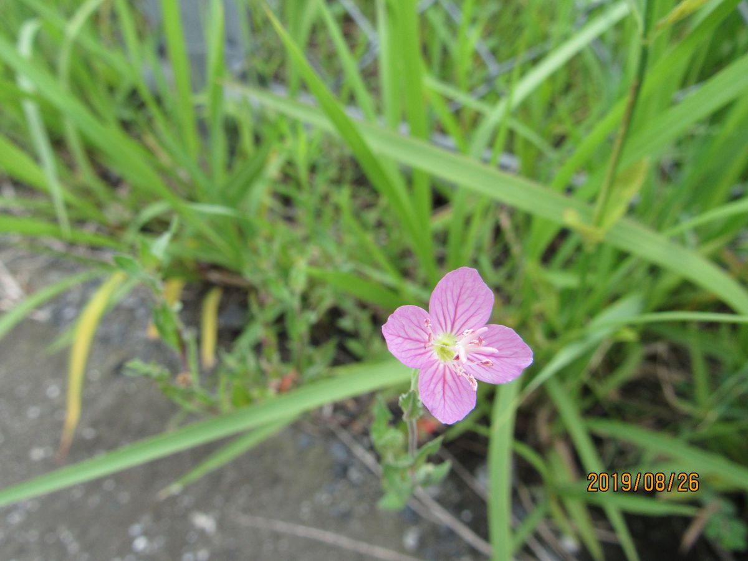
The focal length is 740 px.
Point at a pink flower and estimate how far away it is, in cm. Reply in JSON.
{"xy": [455, 345], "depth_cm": 13.3}
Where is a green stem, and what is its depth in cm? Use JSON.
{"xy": [412, 419], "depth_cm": 13.1}
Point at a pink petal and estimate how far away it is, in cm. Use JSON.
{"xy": [504, 358], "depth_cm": 12.7}
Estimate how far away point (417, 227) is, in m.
0.193
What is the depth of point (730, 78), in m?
0.153
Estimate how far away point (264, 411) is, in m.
0.169
